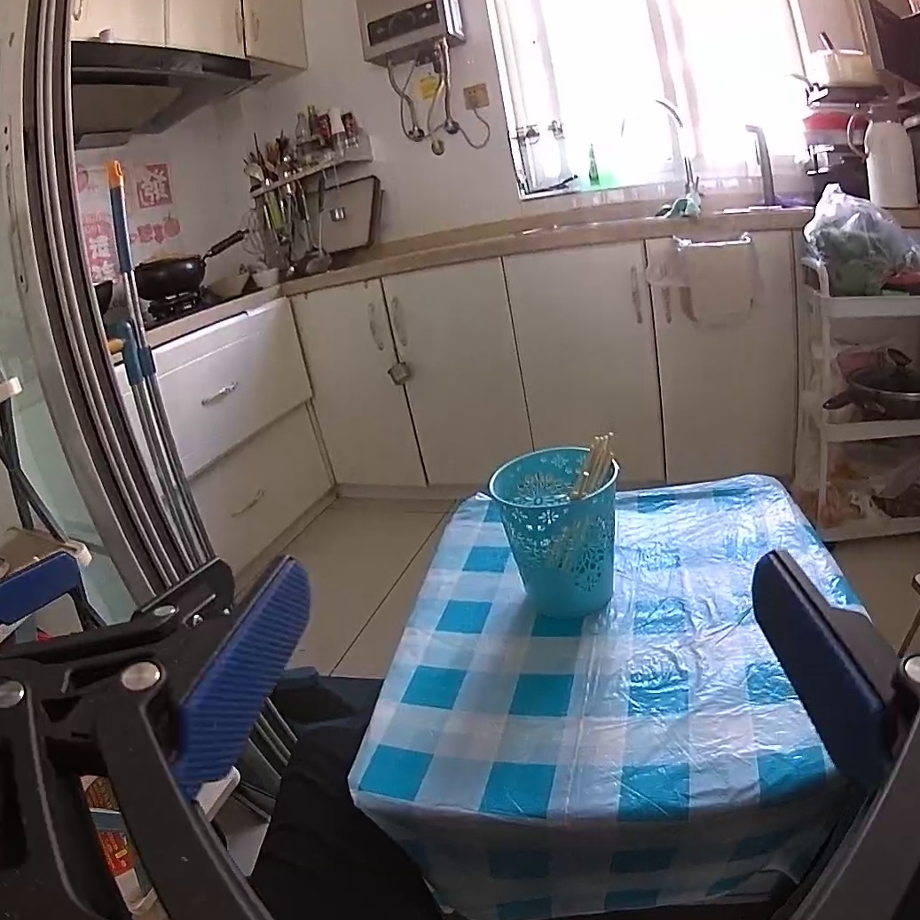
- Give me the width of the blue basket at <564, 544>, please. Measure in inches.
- around 4.5 in
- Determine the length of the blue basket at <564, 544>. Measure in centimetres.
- around 18.9 cm
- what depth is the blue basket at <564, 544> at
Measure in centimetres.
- around 52.3 cm
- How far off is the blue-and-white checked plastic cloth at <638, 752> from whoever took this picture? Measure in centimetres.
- around 38.0 cm
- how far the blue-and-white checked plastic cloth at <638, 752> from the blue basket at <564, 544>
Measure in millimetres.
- around 216 mm
